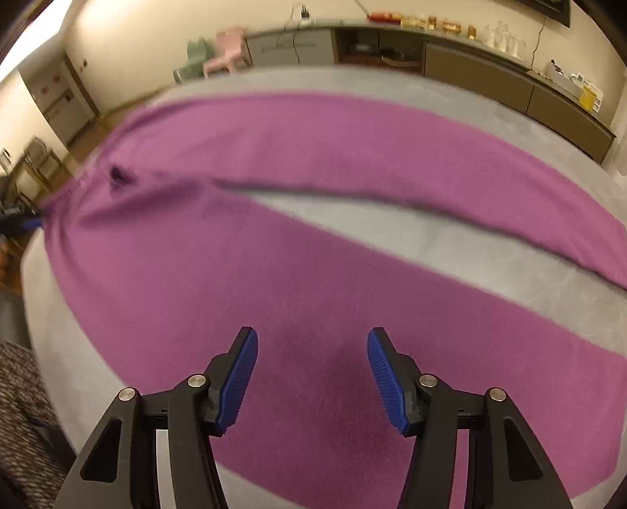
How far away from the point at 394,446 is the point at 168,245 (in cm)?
21.7

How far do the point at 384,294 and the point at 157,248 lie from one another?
185 mm

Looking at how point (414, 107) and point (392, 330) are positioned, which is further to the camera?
point (414, 107)

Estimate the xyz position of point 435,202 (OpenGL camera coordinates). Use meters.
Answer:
(0.095, 0.042, -0.174)

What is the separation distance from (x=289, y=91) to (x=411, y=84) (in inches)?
7.42

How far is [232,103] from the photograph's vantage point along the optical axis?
320 millimetres

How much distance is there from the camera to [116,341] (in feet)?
0.475

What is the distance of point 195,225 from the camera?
19.3cm

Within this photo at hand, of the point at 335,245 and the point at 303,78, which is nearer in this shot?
the point at 335,245

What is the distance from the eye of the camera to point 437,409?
0.191 feet

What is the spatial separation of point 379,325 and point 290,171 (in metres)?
0.149

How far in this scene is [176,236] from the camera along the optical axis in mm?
190

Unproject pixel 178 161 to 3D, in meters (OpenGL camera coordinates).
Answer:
(-0.162, 0.114, -0.254)

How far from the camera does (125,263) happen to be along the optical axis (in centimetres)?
18.3

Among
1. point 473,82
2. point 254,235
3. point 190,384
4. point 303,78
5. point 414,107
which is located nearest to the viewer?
point 190,384

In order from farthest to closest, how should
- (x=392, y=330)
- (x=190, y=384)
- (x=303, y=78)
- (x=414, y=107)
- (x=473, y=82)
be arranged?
(x=473, y=82)
(x=303, y=78)
(x=414, y=107)
(x=392, y=330)
(x=190, y=384)

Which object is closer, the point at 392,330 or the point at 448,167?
the point at 392,330

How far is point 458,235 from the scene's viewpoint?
154 millimetres

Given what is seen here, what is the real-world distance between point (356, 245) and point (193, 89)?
0.601m

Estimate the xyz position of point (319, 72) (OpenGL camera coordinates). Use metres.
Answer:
(0.010, 0.329, -0.362)

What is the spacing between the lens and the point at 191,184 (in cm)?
21.8

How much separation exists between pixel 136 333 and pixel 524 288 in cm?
28.3

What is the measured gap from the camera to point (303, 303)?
148 millimetres
